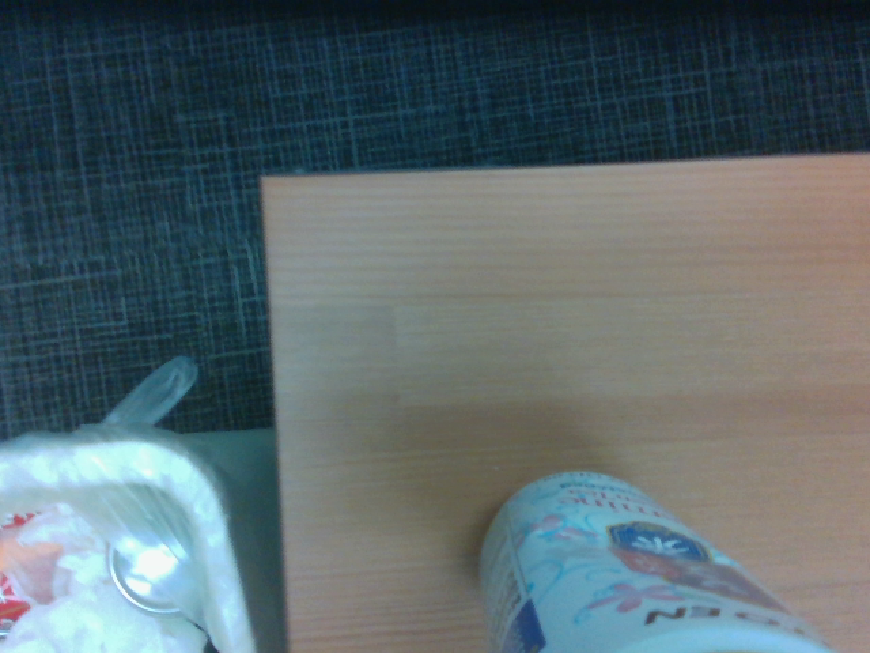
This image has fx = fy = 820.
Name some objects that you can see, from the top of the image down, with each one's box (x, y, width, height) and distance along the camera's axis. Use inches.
1. clear plastic bag: [0, 358, 254, 295], 13.1 in
2. trash bin: [0, 359, 287, 294], 12.6 in
3. crumpled white tissue: [4, 503, 106, 96], 16.0 in
4. metal can: [0, 513, 37, 128], 16.7 in

